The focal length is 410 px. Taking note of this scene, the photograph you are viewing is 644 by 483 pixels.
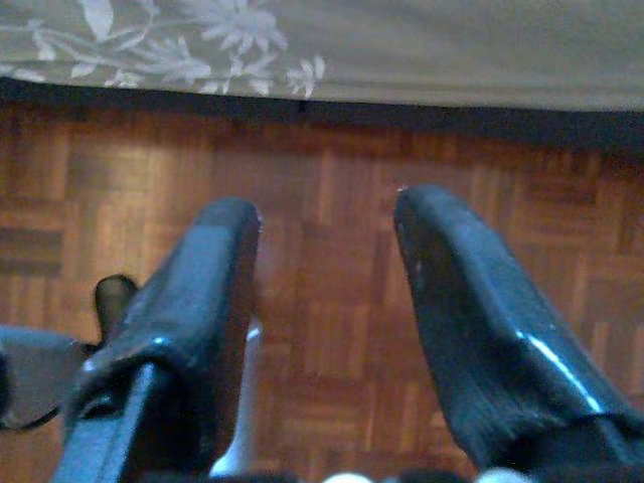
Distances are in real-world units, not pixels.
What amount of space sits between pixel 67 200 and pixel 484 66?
63.9cm

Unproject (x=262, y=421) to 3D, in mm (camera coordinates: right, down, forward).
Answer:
(-100, 320, 709)

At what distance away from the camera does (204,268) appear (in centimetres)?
6.4

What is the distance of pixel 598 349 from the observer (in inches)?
28.51

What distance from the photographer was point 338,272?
0.693 m

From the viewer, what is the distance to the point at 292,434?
0.715m

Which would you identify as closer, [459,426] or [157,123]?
[459,426]

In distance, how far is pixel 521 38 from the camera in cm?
32.8

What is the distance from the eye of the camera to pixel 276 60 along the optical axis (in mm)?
385

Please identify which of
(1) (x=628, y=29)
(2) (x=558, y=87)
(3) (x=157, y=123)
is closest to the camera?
(1) (x=628, y=29)

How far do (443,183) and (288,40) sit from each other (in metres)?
0.418

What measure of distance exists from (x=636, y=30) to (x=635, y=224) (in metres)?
0.523

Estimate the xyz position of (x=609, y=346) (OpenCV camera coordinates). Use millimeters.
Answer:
(526, 195, 726)

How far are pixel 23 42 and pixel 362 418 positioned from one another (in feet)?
2.315

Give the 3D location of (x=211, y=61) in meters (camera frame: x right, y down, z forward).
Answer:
(-0.105, -0.173, 0.396)

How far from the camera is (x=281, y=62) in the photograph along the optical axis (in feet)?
1.274

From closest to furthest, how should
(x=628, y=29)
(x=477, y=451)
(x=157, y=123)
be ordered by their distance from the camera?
(x=477, y=451) < (x=628, y=29) < (x=157, y=123)

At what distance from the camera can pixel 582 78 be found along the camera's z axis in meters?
0.377

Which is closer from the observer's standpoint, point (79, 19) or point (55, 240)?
point (79, 19)

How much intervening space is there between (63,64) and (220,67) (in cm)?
16.6

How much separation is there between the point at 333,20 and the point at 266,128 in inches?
13.96

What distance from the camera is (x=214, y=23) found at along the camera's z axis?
337mm

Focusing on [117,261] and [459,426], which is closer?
[459,426]
